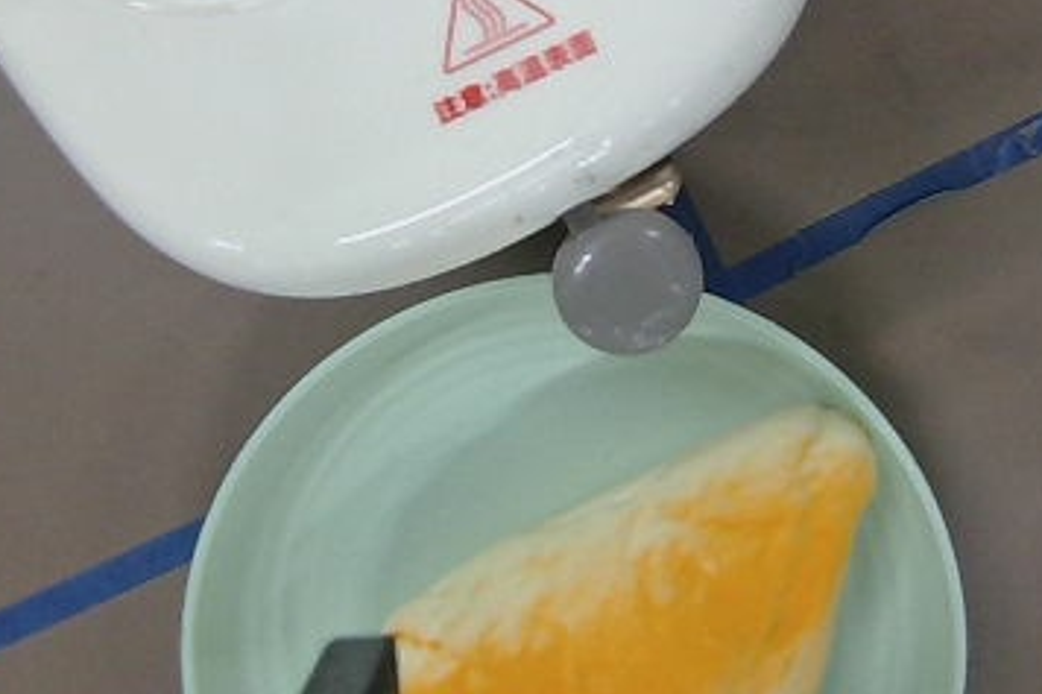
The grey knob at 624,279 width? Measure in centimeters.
Around 2.4 cm.
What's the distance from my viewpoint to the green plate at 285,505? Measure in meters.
Around 0.351 m.
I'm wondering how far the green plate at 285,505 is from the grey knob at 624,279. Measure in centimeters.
Around 17.7 cm.
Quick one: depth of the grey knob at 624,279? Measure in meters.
Around 0.218 m.
